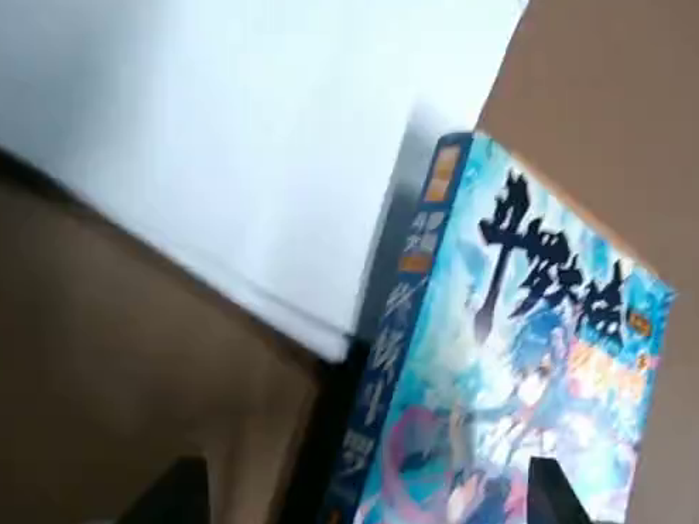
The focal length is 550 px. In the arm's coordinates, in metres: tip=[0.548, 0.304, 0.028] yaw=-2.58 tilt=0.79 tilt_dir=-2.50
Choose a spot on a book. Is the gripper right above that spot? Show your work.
Book: at (516, 350)
Spot straight below the gripper: (371, 465)
Offset right in the picture ≈ 0.052 m
Offset up in the picture ≈ 0.028 m
Picture right, in the arm's axes = (cos(yaw), sin(yaw)) = (cos(-2.58), sin(-2.58)) = (-0.846, -0.533)
Picture up, in the arm's axes = (-sin(yaw), cos(yaw)) = (0.533, -0.846)
Move = offset right * picture right + offset up * picture up = 0.052 * (-0.846, -0.533) + 0.028 * (0.533, -0.846) = (-0.029, -0.051) m
Goal = tip + move = (0.548, 0.304) + (-0.029, -0.051) = (0.519, 0.253) m
Length of the move = sqrt((-0.029)^2 + (-0.051)^2) = 0.059 m
Lined up (within 0.02 m)? 0.059 >= 0.02, so no
